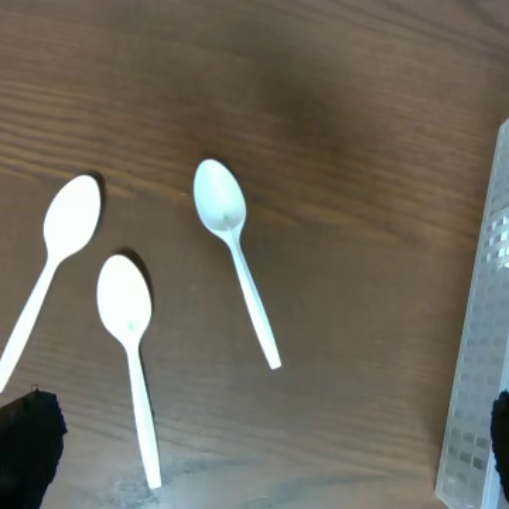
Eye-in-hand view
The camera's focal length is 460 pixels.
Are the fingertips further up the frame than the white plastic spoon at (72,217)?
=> no
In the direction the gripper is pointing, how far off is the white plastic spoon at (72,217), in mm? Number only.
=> 254
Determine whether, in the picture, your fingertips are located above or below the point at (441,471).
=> above
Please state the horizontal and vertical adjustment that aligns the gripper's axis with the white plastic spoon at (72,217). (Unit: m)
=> left by 0.151 / down by 0.054
